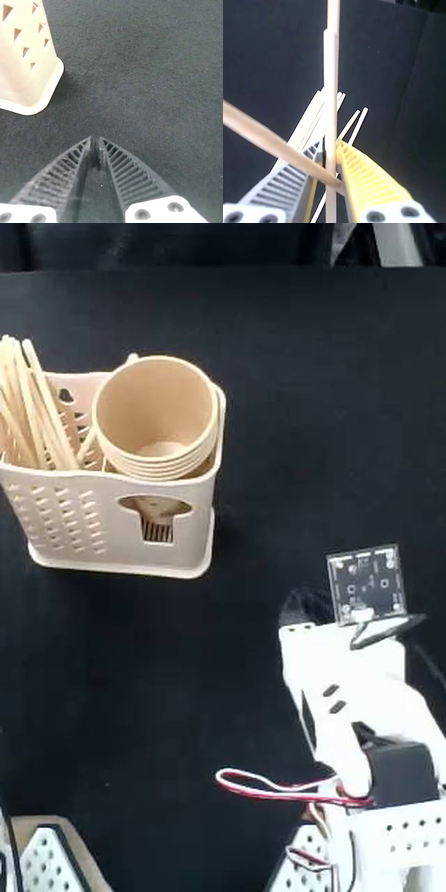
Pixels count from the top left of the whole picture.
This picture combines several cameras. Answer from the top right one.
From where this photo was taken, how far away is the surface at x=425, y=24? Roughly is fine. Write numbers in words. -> Three hundred millimetres
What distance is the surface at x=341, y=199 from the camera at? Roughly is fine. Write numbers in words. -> Two hundred sixty-three millimetres
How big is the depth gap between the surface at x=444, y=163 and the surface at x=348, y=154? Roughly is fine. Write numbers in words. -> One hundred forty-seven millimetres
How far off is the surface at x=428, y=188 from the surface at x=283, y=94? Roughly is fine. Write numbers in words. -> Two hundred twenty-one millimetres
